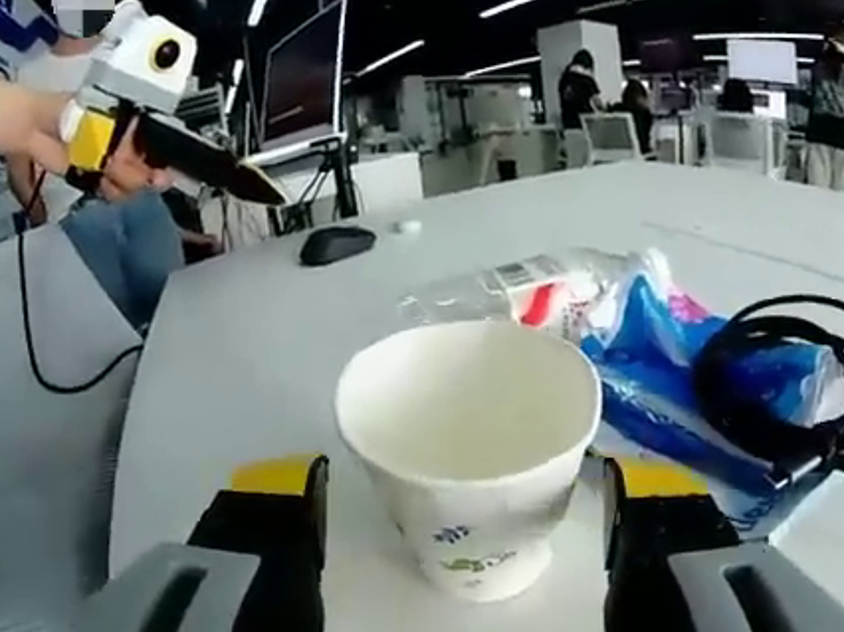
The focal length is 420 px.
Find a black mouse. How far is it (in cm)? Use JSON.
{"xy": [339, 242], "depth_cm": 49.4}
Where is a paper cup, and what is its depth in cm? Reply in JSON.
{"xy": [419, 395], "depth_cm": 12.7}
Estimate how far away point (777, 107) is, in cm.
230.8
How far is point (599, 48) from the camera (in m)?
4.632
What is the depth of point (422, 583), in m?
0.121
